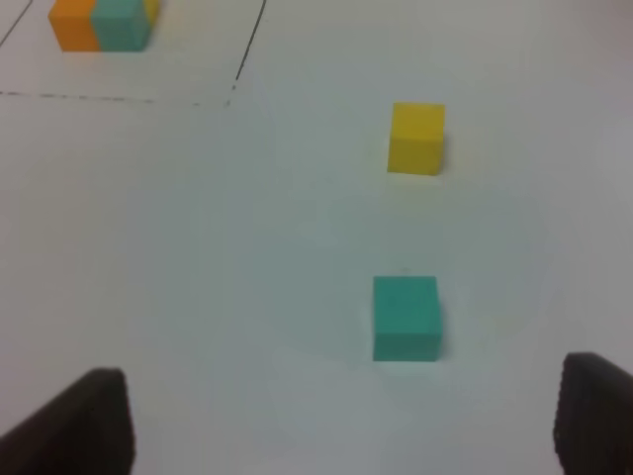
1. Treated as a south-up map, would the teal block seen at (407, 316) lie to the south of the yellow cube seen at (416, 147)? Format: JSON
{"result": "no"}
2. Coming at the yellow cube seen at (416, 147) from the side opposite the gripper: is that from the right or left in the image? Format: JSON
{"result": "right"}
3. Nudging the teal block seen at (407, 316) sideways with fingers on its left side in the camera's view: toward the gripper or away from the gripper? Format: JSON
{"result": "away from the gripper"}
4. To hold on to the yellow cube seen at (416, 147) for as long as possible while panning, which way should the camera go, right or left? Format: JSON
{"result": "right"}
